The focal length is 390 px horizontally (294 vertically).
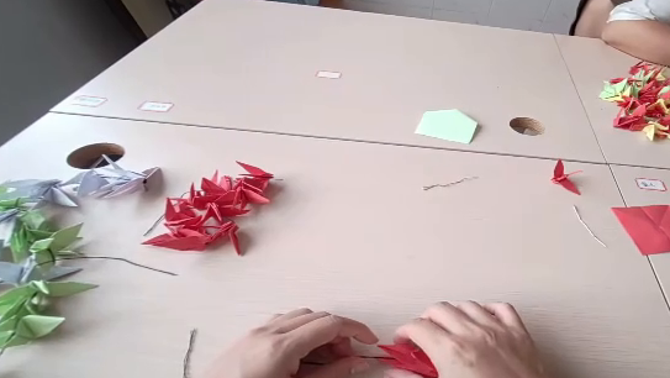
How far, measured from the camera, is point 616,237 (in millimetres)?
366

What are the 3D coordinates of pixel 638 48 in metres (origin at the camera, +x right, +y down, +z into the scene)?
(0.618, -0.387, 0.682)

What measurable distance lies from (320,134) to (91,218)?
25.4cm

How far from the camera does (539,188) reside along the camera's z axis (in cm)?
42.5

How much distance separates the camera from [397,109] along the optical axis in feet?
1.837

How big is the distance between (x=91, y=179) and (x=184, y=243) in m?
0.156

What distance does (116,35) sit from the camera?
1.455 metres

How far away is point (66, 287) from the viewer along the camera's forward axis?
400 millimetres

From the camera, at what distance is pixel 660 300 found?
0.311 metres

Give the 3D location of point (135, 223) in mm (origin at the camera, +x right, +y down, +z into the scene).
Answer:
(-190, 47, 447)

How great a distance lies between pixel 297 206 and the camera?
438 mm

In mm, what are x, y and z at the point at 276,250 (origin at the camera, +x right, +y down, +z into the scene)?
(-51, 79, 396)

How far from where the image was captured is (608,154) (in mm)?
472

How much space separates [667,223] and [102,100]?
759mm

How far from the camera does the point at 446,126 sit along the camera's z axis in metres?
0.514
